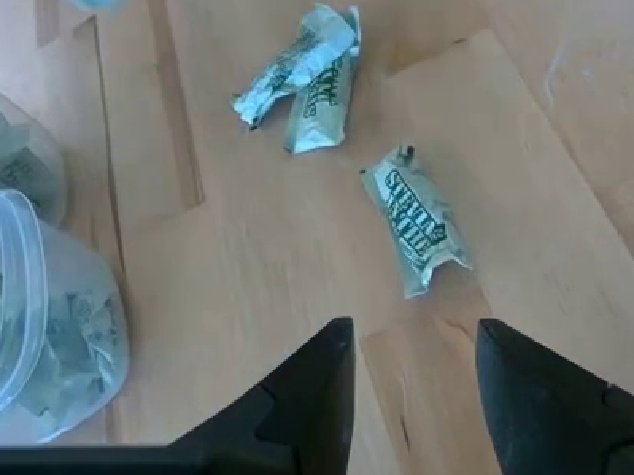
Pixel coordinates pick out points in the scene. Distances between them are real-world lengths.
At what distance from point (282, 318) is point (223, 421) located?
0.118m

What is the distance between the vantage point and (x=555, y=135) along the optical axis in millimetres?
163

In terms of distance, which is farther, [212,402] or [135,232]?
[135,232]

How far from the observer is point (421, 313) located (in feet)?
0.528

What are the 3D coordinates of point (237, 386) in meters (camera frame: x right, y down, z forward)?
(-0.027, 0.052, 0.180)

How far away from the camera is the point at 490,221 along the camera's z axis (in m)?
0.162

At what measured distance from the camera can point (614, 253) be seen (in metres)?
0.142

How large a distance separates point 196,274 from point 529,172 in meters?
0.129

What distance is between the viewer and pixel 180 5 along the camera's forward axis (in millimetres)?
273

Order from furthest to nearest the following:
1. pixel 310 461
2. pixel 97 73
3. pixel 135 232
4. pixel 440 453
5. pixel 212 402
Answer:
1. pixel 97 73
2. pixel 135 232
3. pixel 212 402
4. pixel 440 453
5. pixel 310 461

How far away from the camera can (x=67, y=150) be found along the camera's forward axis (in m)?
0.268

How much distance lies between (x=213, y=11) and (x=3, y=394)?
193 millimetres

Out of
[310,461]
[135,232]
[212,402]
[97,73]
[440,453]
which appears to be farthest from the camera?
[97,73]

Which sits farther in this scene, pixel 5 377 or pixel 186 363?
pixel 186 363

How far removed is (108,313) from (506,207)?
5.89 inches

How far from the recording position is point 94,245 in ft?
0.773

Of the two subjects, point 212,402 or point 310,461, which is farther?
point 212,402

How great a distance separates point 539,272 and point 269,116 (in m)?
0.126

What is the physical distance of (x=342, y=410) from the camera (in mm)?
84

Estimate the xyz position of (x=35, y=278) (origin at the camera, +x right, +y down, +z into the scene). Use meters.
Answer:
(-0.086, 0.013, 0.166)

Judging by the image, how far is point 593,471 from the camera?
5.7 centimetres

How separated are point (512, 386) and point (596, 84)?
0.127m

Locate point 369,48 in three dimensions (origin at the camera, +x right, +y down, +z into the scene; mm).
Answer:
(22, -77, 210)
